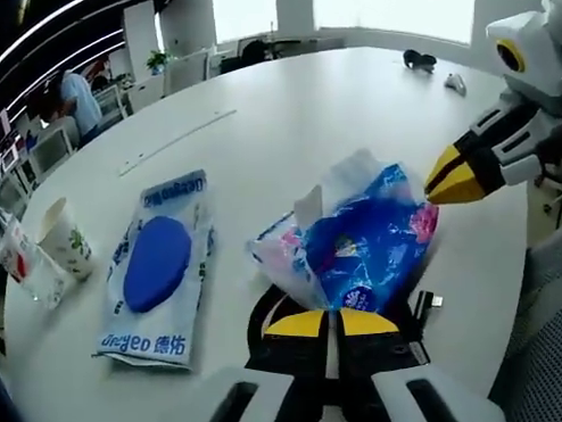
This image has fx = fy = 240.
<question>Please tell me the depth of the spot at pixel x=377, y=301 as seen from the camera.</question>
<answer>~0.13m.</answer>
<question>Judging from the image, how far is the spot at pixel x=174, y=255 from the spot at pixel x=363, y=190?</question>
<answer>~0.18m.</answer>
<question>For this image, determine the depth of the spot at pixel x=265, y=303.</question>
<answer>~0.17m.</answer>
